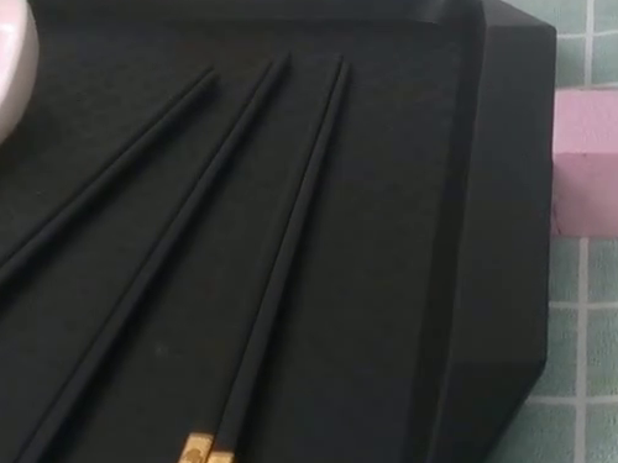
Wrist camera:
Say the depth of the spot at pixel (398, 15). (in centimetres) 48.5
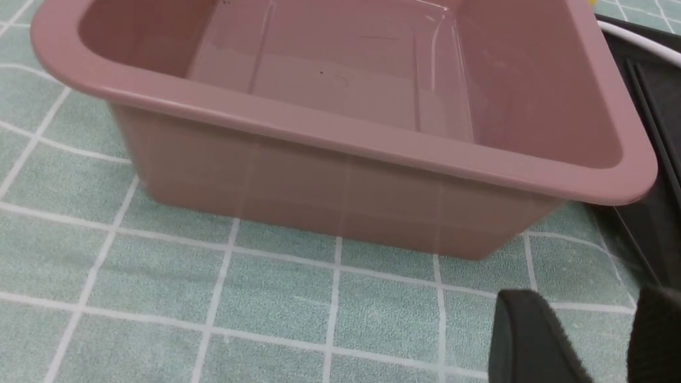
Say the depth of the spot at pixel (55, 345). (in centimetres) 21.4
